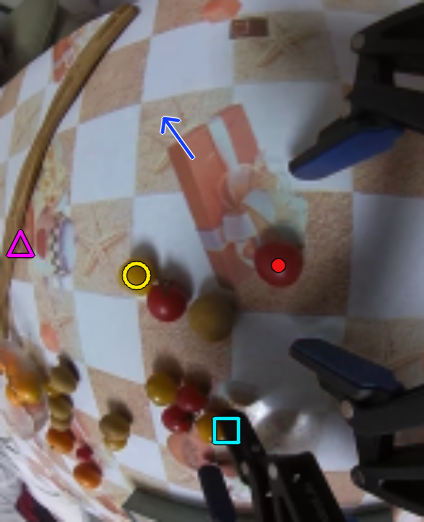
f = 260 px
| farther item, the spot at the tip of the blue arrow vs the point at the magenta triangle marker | The point at the magenta triangle marker |
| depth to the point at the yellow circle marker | 14.2 centimeters |
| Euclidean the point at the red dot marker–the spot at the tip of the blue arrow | 11.4 centimeters |
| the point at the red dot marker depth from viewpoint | 11.5 centimeters |
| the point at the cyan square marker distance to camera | 12.5 centimeters |
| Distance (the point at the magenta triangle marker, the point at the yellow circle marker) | 16.5 centimeters |
